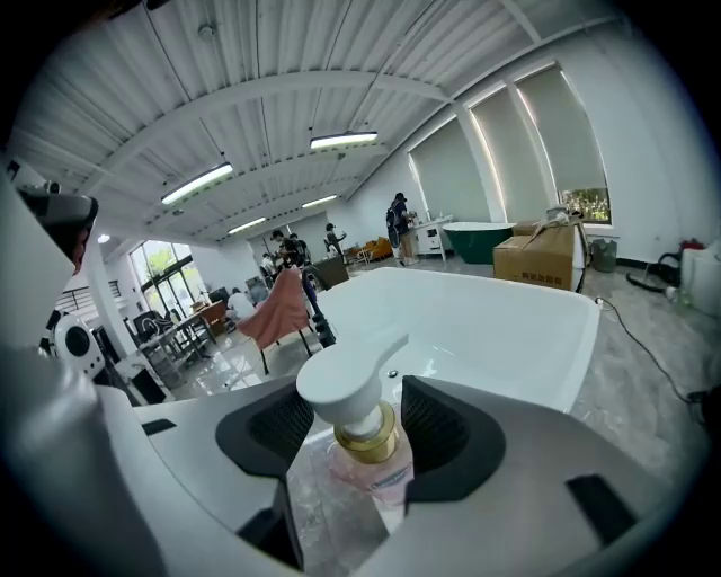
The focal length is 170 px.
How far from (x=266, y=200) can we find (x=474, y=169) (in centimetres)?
487.6

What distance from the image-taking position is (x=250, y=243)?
4.725m

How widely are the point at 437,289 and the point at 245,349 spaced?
8.862 ft

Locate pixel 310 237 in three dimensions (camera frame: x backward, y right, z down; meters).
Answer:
(-5.095, -1.457, -1.819)

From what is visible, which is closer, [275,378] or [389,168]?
[275,378]

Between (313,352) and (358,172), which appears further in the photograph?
(358,172)

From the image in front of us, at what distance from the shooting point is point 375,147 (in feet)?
10.549

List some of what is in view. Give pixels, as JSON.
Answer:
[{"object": "bottle", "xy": [366, 441]}]

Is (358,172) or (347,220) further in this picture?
(347,220)

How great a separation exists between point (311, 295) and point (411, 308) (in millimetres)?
775

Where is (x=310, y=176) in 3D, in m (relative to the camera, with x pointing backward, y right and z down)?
(-3.717, -1.172, -3.018)

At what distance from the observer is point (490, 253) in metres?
2.024

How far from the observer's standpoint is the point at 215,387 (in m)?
1.468

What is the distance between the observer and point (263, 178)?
8.840ft

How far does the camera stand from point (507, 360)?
585 mm

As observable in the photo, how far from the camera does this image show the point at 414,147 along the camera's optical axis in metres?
2.943

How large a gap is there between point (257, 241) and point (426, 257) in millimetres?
4881

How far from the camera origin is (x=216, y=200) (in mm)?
2735
